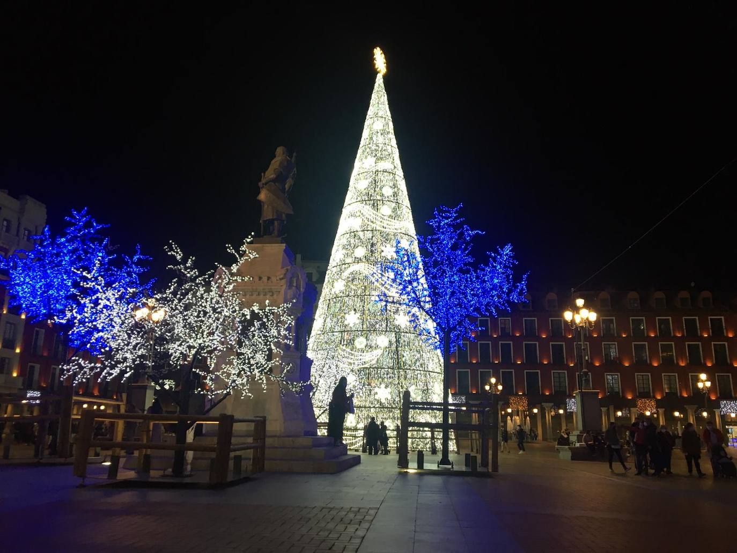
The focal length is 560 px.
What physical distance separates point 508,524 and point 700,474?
13.4 m

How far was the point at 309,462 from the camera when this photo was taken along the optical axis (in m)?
13.3

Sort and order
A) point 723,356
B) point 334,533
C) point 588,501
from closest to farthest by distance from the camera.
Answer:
point 334,533
point 588,501
point 723,356

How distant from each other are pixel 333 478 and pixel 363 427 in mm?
12493

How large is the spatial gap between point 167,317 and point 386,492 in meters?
7.44

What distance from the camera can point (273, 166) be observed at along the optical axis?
55.7 feet

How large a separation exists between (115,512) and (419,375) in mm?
18120

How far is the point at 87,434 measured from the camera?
10.4 meters

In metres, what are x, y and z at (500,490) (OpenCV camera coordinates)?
(2.61, 4.23, 11.09)

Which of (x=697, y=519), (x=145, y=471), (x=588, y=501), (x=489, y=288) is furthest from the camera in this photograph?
(x=489, y=288)

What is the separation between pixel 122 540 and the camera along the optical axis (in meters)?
5.70

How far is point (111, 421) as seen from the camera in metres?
24.9

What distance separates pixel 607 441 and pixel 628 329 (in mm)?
45966

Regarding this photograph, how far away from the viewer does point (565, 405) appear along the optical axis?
2274 inches

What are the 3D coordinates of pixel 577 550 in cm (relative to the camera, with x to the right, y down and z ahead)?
(217, 284, 583)

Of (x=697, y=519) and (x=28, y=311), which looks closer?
(x=697, y=519)

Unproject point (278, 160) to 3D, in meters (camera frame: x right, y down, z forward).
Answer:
(-2.74, -3.53, 17.02)

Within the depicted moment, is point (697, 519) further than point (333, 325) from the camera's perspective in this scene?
No

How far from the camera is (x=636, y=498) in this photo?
1069cm

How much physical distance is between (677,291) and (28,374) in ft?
204

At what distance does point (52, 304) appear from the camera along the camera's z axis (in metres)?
27.5

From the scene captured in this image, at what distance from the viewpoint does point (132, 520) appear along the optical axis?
6.82m

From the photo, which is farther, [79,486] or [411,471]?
[411,471]
